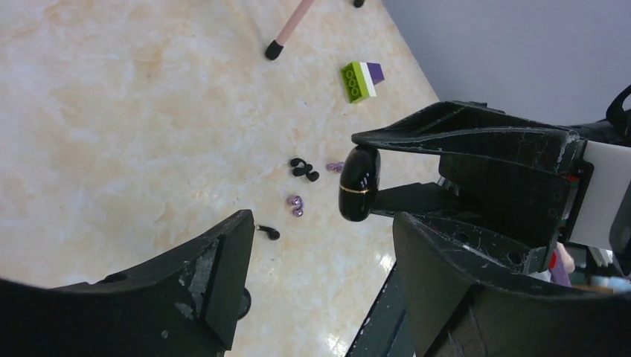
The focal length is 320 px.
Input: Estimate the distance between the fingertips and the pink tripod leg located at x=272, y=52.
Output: 0.381 m
